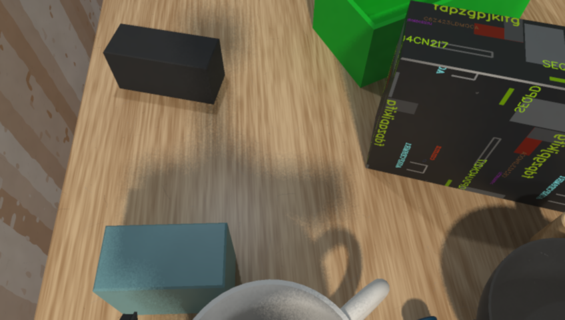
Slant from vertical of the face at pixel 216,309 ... 2°
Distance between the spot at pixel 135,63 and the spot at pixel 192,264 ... 19.0 centimeters
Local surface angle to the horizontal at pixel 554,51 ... 0°
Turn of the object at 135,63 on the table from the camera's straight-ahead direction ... 78°
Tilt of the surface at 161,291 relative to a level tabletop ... 88°
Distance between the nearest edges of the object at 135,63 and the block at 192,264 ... 13.7 centimeters
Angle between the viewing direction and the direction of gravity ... 32°
